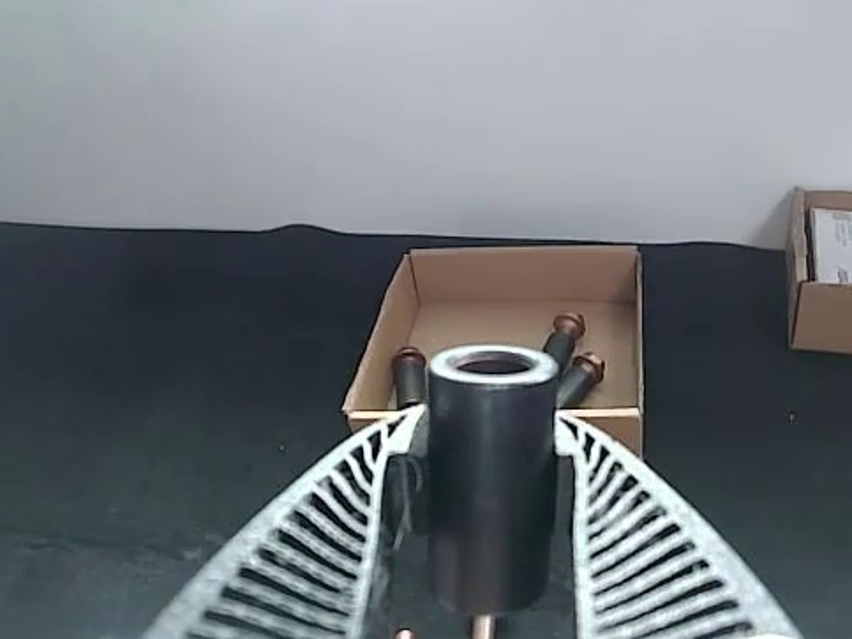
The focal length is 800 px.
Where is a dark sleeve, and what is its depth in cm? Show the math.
Pixel: (493, 475)
Edge pixels: (488, 615), (493, 345)
Size in pixels = sqrt((493 - 488)^2 + (615 - 345)^2) = 270 px
Actual size ≈ 4.1 cm
Distance = focal length * actual size / size in pixels = 800 * 4.1 / 270 = 12.1 cm
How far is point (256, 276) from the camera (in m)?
0.621
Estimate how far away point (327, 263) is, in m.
0.622
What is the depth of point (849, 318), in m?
0.465
